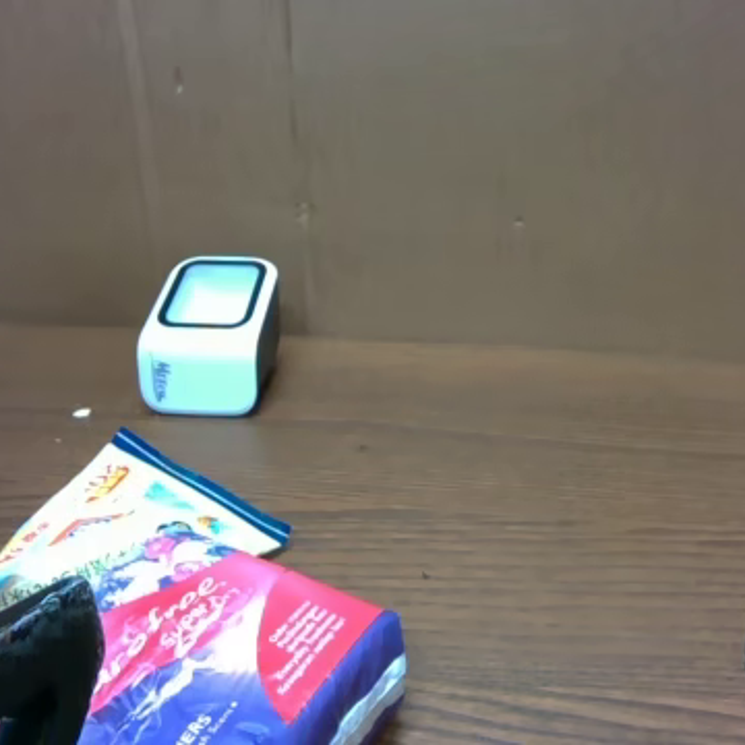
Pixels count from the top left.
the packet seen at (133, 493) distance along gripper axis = 221 millimeters
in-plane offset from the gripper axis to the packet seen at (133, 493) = 153 millimeters left, 134 millimeters down
